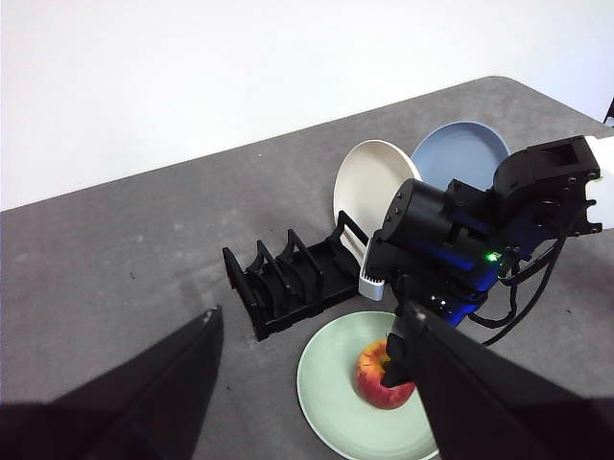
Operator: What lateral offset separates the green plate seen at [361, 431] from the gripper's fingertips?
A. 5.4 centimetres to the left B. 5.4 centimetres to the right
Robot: B
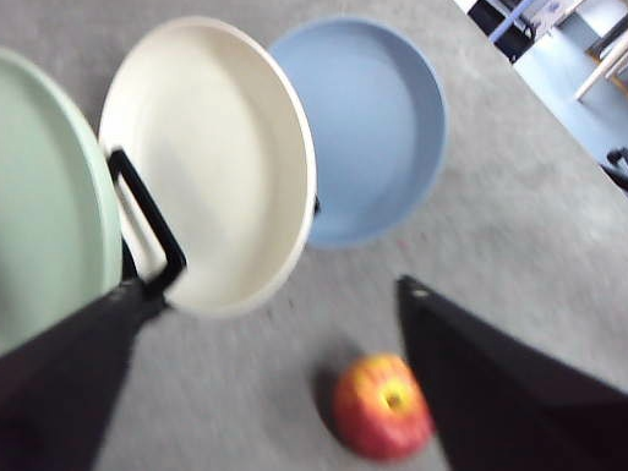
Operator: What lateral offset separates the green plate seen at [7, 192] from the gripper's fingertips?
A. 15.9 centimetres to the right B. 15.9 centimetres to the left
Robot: B
